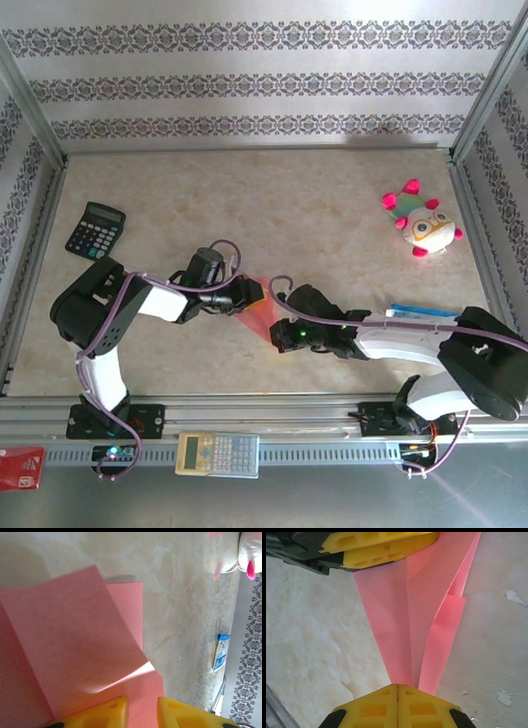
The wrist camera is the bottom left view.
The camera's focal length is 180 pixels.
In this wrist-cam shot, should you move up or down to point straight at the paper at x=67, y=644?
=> Up
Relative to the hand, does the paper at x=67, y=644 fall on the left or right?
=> Left
